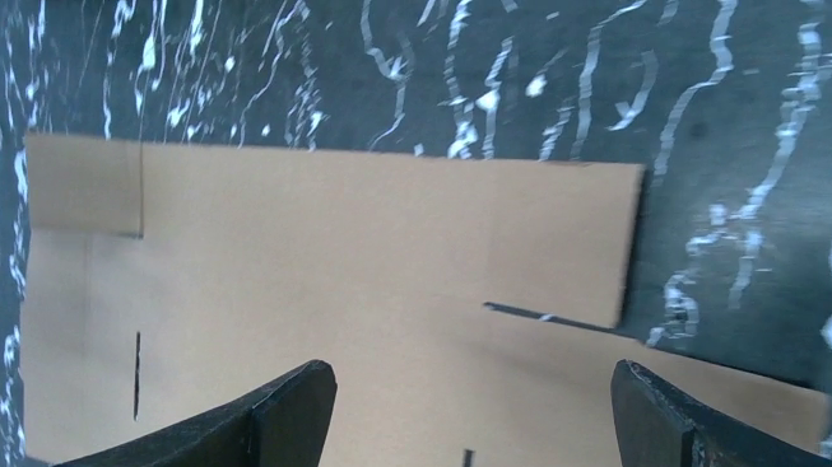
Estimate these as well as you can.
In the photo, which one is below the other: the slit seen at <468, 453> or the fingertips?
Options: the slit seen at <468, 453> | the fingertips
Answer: the slit seen at <468, 453>
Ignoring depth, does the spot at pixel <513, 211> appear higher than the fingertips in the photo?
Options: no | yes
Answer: yes
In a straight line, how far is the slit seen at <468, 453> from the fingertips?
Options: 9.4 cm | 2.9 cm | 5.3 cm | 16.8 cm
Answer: 9.4 cm
